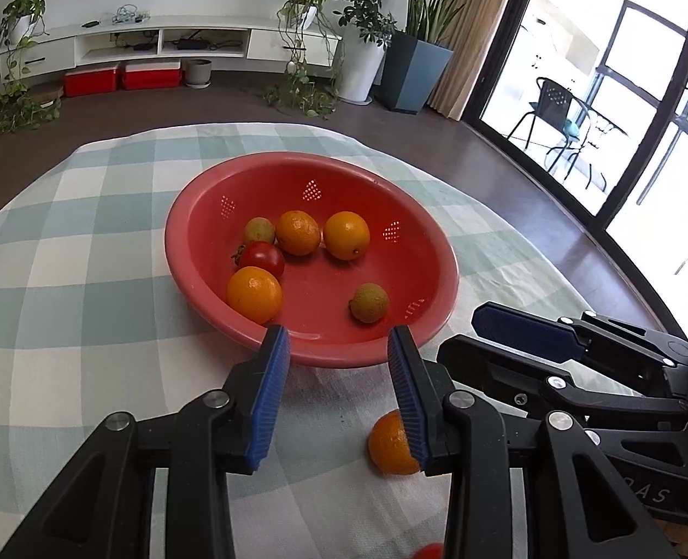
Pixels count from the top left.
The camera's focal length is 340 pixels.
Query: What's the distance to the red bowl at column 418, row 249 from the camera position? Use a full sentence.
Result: Seen from the camera, the red bowl at column 418, row 249 lies at a depth of 254 mm.
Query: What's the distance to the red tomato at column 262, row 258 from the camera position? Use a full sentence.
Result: Seen from the camera, the red tomato at column 262, row 258 lies at a depth of 225 mm.
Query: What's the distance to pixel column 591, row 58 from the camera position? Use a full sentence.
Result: Seen from the camera, pixel column 591, row 58 lies at a depth of 1650 mm.
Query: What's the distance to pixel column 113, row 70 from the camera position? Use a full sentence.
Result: Seen from the camera, pixel column 113, row 70 lies at a depth of 1249 mm.
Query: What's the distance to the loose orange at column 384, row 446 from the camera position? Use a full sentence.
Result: Seen from the camera, the loose orange at column 384, row 446 lies at a depth of 162 mm.
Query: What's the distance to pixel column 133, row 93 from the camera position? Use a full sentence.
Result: Seen from the camera, pixel column 133, row 93 lies at a depth of 1378 mm.
